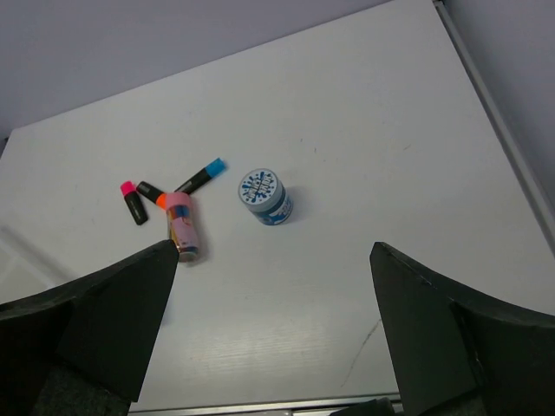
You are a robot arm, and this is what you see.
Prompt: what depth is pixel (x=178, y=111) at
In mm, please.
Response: 743

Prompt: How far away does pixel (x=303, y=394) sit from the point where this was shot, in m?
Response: 0.420

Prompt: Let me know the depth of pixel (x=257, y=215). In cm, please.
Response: 51.6

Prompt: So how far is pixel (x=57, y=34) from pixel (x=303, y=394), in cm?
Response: 82.5

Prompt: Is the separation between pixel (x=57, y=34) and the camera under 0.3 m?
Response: Nope

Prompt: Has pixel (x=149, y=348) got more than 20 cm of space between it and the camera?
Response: Nope

